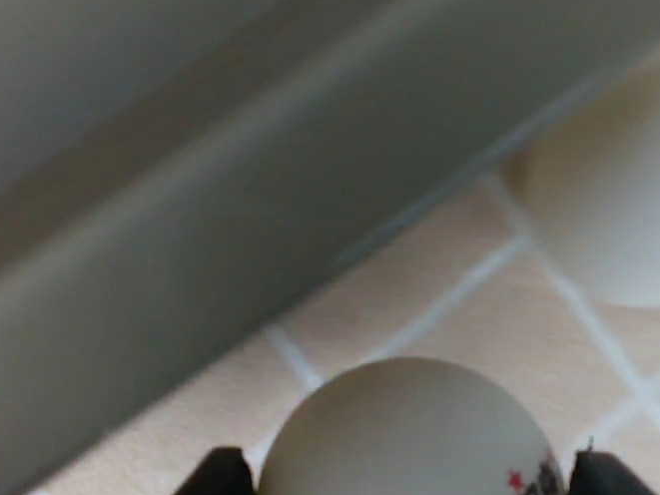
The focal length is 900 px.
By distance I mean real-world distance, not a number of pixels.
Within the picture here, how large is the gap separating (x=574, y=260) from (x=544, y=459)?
50 millimetres

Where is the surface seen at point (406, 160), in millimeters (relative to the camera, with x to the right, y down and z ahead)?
(6, -7, 71)

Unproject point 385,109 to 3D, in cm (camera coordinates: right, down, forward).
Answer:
(0.4, -1.1, 7.0)

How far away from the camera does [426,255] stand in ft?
0.54

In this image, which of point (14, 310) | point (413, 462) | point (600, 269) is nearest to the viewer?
point (14, 310)

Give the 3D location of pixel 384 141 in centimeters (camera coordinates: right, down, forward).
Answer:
(0.4, -0.8, 7.0)

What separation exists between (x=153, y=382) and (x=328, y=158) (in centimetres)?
2.2

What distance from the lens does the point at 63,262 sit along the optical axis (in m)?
0.07

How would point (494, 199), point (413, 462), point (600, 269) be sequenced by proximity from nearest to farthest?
point (413, 462), point (600, 269), point (494, 199)

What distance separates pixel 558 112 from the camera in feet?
0.24

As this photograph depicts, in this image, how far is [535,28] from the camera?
0.232ft

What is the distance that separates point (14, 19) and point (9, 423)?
9.9cm

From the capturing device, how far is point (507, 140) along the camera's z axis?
0.07 metres

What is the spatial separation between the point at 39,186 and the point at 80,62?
0.02 m

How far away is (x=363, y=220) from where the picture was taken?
7.1 cm

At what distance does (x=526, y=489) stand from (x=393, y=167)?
1.89 inches

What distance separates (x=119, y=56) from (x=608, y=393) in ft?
0.35

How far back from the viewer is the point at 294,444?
0.11 m

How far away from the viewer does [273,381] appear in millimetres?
162

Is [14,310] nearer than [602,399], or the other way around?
[14,310]

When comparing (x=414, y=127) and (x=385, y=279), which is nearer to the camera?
(x=414, y=127)

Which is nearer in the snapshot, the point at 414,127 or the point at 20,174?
the point at 414,127

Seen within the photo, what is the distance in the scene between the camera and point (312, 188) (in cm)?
7.0
